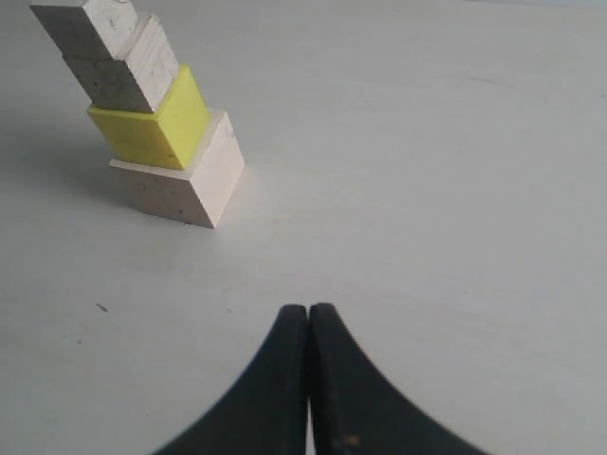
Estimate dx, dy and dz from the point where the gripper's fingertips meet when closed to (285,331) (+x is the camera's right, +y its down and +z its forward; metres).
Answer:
(-0.005, -0.008, -0.021)

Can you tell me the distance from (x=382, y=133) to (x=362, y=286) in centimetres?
17.7

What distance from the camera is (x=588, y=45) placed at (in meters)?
0.529

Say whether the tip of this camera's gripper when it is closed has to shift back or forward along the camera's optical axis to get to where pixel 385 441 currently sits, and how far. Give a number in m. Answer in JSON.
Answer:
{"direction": "back", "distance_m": 0.058}

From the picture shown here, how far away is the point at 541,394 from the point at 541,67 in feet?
1.152

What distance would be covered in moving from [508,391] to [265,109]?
36.6 cm

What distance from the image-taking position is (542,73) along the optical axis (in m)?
0.513

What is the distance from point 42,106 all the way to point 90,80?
30.8 cm

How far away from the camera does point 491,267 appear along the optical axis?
1.301 ft

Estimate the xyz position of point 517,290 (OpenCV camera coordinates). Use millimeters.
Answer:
(175, 66, 383)

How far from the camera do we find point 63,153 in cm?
53.2

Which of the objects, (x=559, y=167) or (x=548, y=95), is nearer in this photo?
(x=559, y=167)

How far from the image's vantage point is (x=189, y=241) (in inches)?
17.60

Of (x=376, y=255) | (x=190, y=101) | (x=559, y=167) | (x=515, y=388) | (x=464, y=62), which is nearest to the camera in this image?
(x=515, y=388)

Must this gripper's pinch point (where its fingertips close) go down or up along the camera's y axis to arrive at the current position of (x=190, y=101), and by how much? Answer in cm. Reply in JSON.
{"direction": "up", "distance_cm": 12.1}

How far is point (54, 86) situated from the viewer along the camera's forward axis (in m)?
0.598

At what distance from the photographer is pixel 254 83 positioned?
56.0 centimetres

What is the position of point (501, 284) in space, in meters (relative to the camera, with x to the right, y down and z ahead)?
(0.164, 0.062, 0.388)

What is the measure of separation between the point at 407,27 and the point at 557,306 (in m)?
0.375

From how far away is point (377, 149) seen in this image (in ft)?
1.581

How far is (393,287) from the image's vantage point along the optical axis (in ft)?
1.303

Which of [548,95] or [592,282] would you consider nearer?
[592,282]

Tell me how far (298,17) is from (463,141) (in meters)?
0.288

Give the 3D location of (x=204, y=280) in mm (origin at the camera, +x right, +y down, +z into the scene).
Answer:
(-88, 64, 422)

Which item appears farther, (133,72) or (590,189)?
(590,189)

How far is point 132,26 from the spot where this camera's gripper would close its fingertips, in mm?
274

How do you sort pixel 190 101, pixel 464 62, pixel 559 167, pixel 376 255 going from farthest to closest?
pixel 464 62, pixel 559 167, pixel 376 255, pixel 190 101
